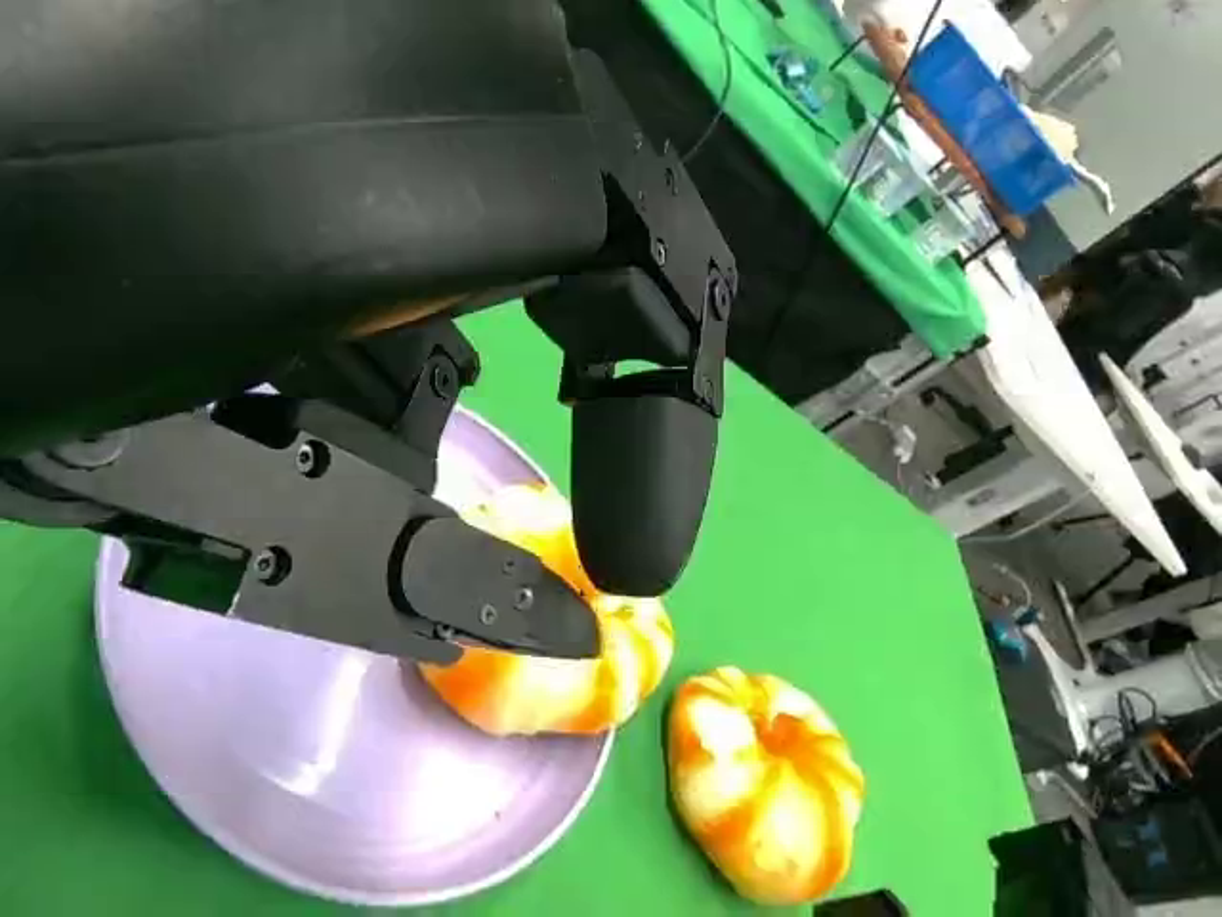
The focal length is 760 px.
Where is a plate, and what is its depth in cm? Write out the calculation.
Pixel: (346, 767)
Edges: (106, 675), (547, 848)
Size in the image = √((547 − 106)² + (848 − 675)²) = 474 px
Physical size ≈ 14.7 cm
Depth = focal length × physical size ÷ size in the image = 760 × 14.7 ÷ 474 = 23.6 cm
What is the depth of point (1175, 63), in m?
1.130
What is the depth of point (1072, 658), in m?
2.834
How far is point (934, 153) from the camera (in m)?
0.908
